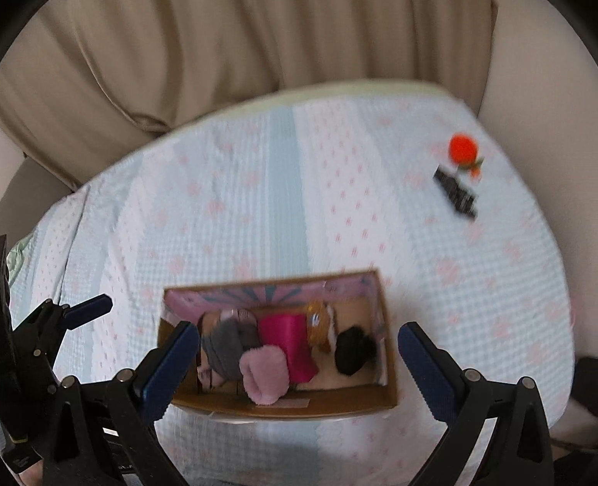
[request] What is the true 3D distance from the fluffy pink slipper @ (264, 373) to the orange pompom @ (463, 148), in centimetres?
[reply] 54.2 cm
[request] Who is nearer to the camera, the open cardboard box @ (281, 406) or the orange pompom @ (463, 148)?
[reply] the open cardboard box
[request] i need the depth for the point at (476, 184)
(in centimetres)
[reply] 38.6 cm
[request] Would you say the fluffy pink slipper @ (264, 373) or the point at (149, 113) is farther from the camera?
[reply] the point at (149, 113)
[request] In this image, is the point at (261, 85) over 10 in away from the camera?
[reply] yep
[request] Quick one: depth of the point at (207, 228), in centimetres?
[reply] 46.2 cm
